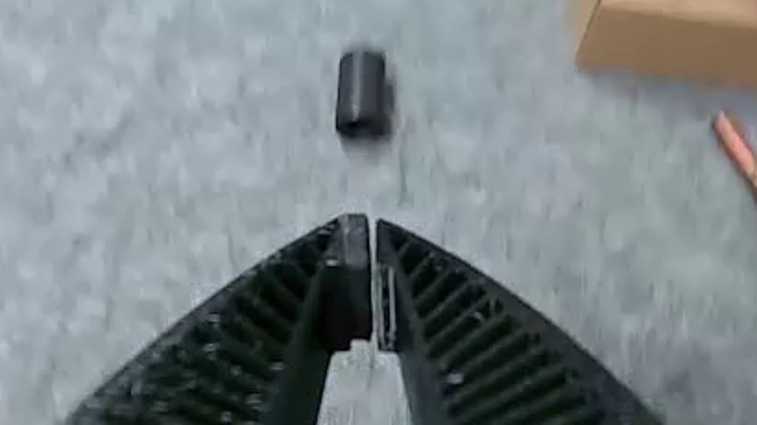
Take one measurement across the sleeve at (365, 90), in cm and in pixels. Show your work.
Real size ≈ 3.5 cm
Endpoints: (365, 47), (365, 139)
Size in pixels = 139 - 47 = 92 px
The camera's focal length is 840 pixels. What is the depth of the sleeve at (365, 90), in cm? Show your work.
Distance from the camera = focal length * real size / size in pixels = 840 * 3.5 / 92 = 32.0 cm
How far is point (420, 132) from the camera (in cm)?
32.1
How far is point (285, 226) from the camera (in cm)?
29.4
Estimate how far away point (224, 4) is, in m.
0.364
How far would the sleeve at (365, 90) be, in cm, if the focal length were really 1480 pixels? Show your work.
Distance from the camera = focal length * real size / size in pixels = 1480 * 3.5 / 92 = 56.3 cm
